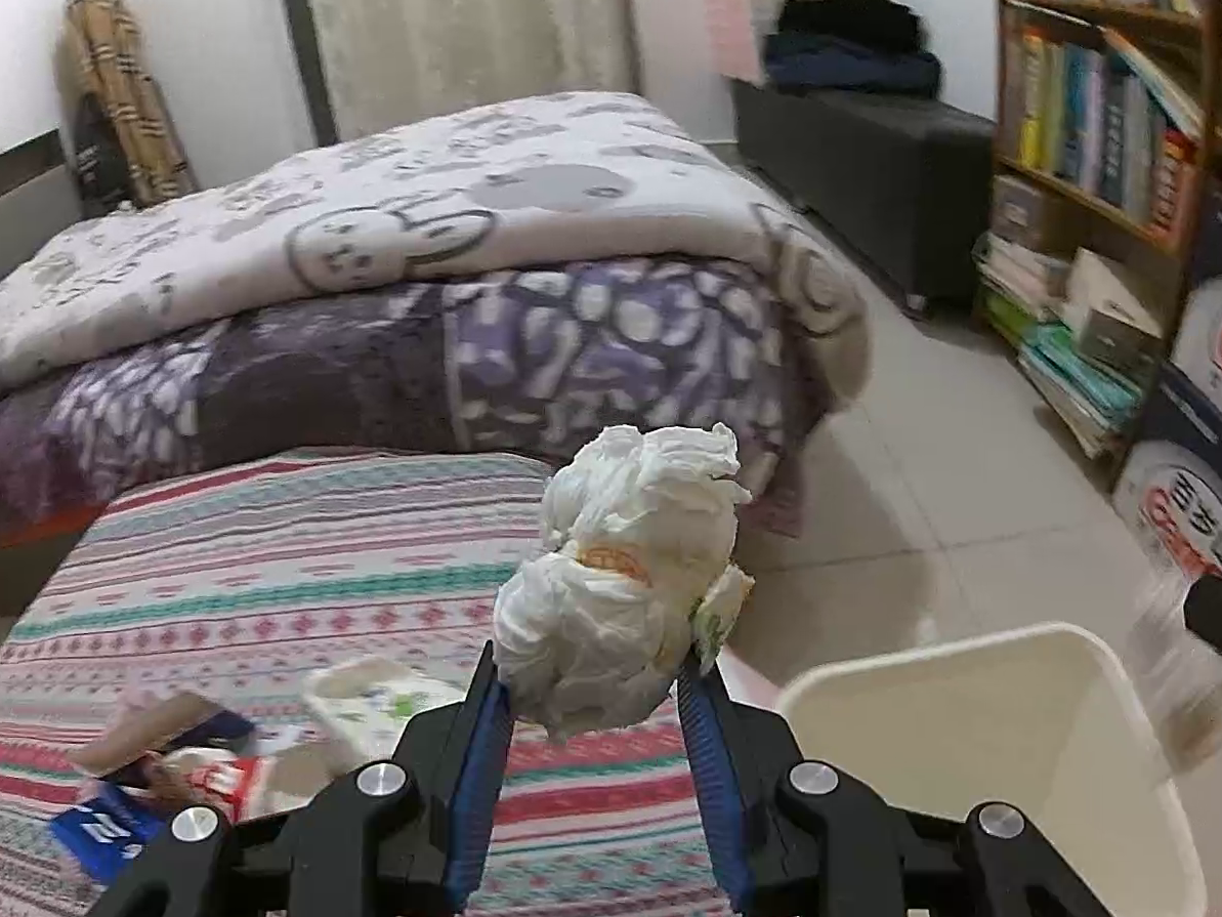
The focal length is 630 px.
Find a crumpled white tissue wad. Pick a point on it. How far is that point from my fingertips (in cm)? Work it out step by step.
Where the fingertips would meet: at (594, 672), depth ~ 13.1 cm
Crumpled white tissue wad: at (625, 587), depth ~ 9.4 cm
Ahead = object depth - fingertip depth = 9.4 - 13.1 = -3.7 cm
Right of the fingertips ~ 0.5 cm
Down from the fingertips ~ -2.3 cm
Straight-line distance = sqrt(ahead**2 + right**2 + down**2) = sqrt((-3.7)**2 + 0.5**2 + (-2.3)**2) = 4.4 cm
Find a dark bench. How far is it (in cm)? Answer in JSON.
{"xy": [866, 147], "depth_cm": 102.8}
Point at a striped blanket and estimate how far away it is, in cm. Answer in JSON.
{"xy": [251, 567], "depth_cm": 40.1}
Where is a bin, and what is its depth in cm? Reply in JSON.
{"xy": [947, 659], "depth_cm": 29.6}
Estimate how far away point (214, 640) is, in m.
0.354
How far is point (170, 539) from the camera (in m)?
0.442
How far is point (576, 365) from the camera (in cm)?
48.1
